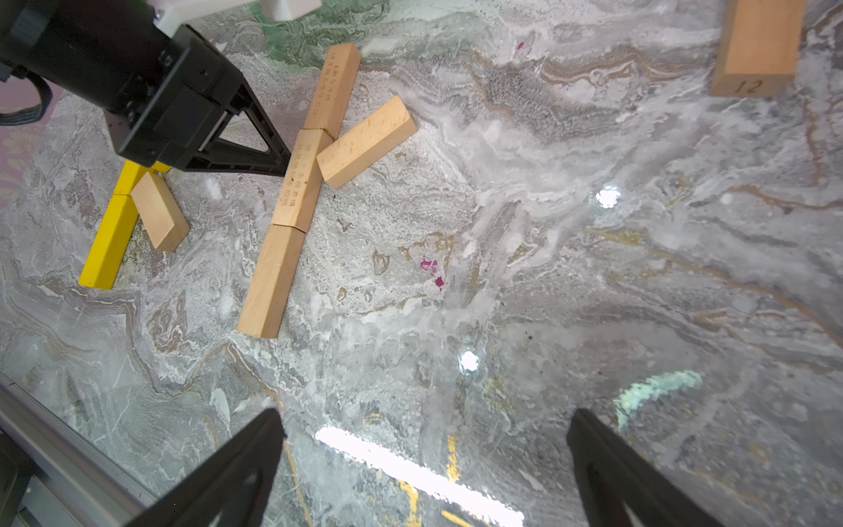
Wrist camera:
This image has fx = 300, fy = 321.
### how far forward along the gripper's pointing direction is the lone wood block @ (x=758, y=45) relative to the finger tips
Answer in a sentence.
The gripper's remaining advance to be level with the lone wood block @ (x=758, y=45) is 0.106 m.

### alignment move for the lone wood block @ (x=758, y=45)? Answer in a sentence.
In its own frame, the gripper should go toward the lone wood block @ (x=758, y=45) by 0.158 m to the right and 0.110 m up.

